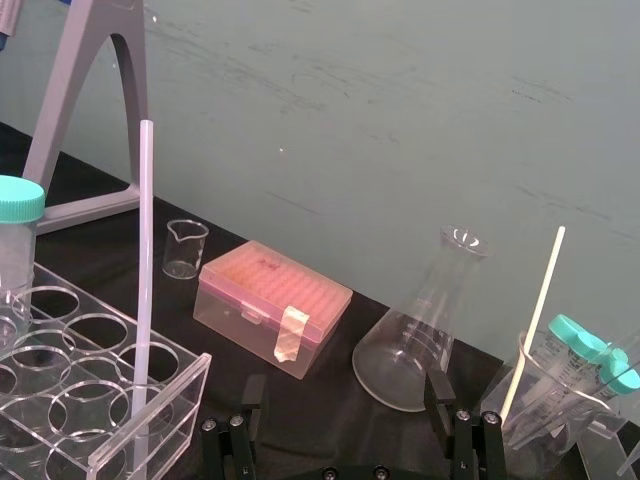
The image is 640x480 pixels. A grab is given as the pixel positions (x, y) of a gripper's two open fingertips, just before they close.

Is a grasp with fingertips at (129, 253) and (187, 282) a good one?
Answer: No

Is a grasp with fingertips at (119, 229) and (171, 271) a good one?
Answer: No

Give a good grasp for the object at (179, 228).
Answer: [[152, 247], [213, 257]]

